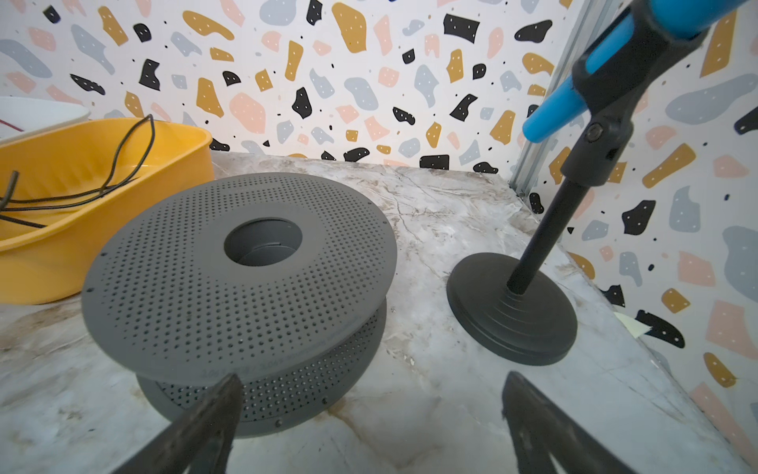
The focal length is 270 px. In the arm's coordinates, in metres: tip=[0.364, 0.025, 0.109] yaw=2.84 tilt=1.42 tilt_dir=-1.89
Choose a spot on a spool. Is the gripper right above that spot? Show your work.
Spool: pixel (238, 267)
Where the gripper would land: below the image
Offset right in the image ≈ -0.082 m
Offset up in the image ≈ 0.083 m
Image right, in the arm's axes = (cos(yaw), sin(yaw)) = (cos(2.84), sin(2.84)) = (-0.955, 0.297)
Image up, in the arm's axes = (-sin(yaw), cos(yaw)) = (-0.297, -0.955)
Move = offset right × image right + offset up × image up = -0.082 × (-0.955, 0.297) + 0.083 × (-0.297, -0.955) = (0.054, -0.104) m
Target = tip + move = (0.364, 0.025) + (0.054, -0.104) = (0.418, -0.079) m
Distance to move = √(0.054² + (-0.104)²) = 0.117 m
Lined up (within 0.02 m)? 0.117 ≥ 0.02, so no
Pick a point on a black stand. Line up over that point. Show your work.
Black stand: pixel (512, 312)
Where the gripper would land: below the image
Offset right in the image ≈ 0.133 m
Offset up in the image ≈ 0.103 m
Image right, in the arm's axes = (cos(yaw), sin(yaw)) = (cos(2.84), sin(2.84)) = (-0.955, 0.297)
Image up, in the arm's axes = (-sin(yaw), cos(yaw)) = (-0.297, -0.955)
Move = offset right × image right + offset up × image up = 0.133 × (-0.955, 0.297) + 0.103 × (-0.297, -0.955) = (-0.158, -0.059) m
Target = tip + move = (0.364, 0.025) + (-0.158, -0.059) = (0.206, -0.034) m
Distance to move = √((-0.158)² + (-0.059)²) = 0.169 m
Lined up already (within 0.02 m)? 0.169 ≥ 0.02, so no
